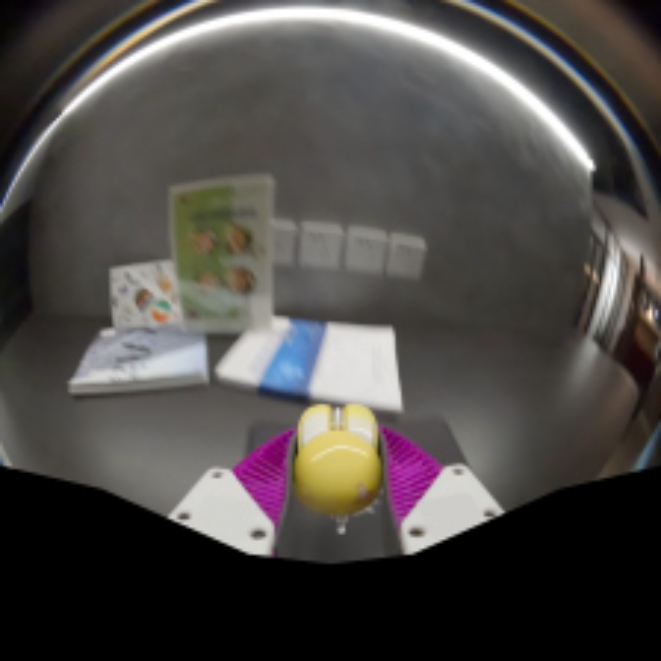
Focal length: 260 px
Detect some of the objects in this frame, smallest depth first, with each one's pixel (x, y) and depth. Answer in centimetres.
- white and blue book: [149, 358]; 39.2 cm
- green and white sign: [219, 228]; 42.9 cm
- white and blue book: [320, 361]; 45.3 cm
- small white card: [149, 293]; 49.2 cm
- white wall socket: [284, 234]; 52.2 cm
- white wall socket: [320, 246]; 54.3 cm
- white wall socket: [367, 246]; 55.4 cm
- white wall socket: [405, 258]; 57.8 cm

